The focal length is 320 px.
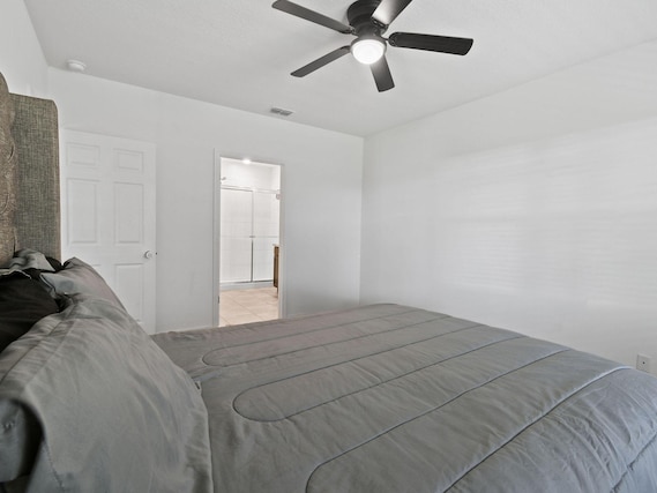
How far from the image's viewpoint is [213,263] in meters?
3.58

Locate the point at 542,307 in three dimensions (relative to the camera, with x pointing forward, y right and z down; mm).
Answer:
(2703, 1824, 521)

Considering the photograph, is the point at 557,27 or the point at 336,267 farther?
the point at 336,267

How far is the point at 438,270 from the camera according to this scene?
11.6 ft

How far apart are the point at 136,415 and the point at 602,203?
3056 mm

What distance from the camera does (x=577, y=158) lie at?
8.19ft

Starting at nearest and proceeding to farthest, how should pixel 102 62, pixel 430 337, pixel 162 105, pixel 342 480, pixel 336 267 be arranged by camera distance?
pixel 342 480 → pixel 430 337 → pixel 102 62 → pixel 162 105 → pixel 336 267

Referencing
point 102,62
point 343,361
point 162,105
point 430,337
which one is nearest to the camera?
point 343,361

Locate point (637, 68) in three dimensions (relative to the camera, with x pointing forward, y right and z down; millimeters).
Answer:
(2238, 2196, -1262)

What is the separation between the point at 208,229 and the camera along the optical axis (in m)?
3.55

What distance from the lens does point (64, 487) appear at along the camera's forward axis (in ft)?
1.30

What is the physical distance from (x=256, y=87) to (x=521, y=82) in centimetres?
241

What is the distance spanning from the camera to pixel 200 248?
3.51 meters

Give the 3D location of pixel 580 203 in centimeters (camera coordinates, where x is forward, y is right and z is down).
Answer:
(248, 197, -34)

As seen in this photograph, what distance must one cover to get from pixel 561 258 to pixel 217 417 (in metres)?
2.81

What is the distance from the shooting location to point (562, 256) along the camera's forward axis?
2574 mm

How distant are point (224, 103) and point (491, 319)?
352 centimetres

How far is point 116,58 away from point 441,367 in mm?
3238

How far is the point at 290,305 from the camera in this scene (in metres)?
4.11

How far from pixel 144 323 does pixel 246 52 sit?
261cm

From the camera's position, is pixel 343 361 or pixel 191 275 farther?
pixel 191 275

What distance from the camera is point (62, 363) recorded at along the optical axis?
0.50 m

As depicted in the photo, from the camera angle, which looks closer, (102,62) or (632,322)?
(632,322)
